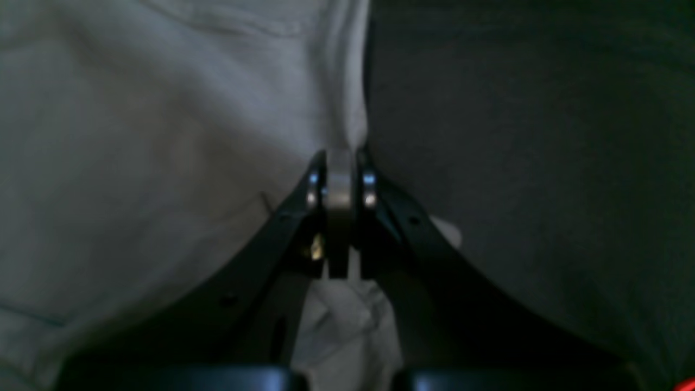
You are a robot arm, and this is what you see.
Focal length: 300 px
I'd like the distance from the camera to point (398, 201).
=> around 3.5 in
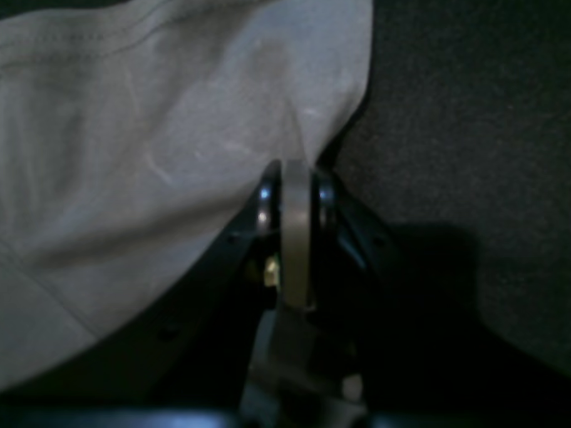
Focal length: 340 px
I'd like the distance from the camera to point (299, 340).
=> around 4.4 in
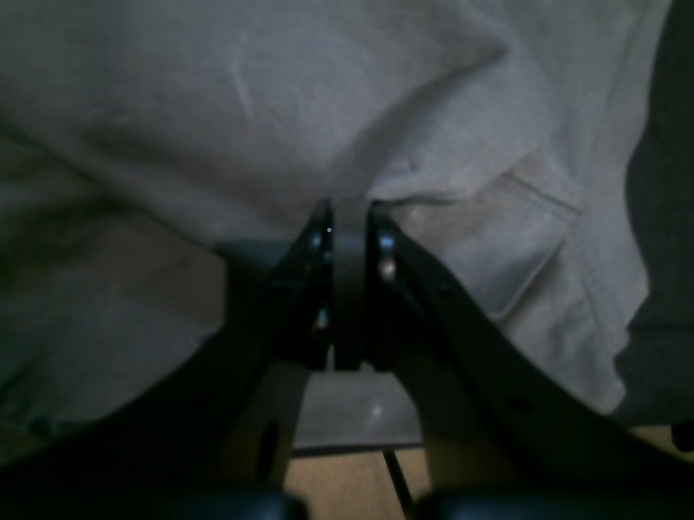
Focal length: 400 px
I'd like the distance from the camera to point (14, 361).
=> around 5.3 in
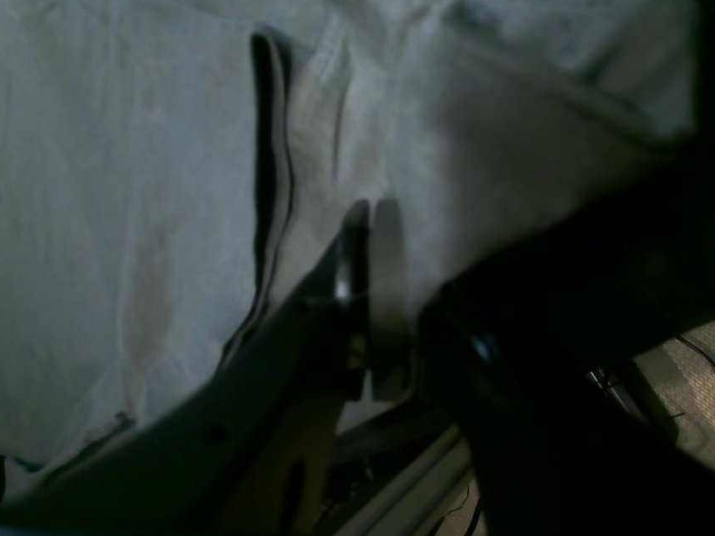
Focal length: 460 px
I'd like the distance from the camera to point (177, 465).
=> around 2.1 in
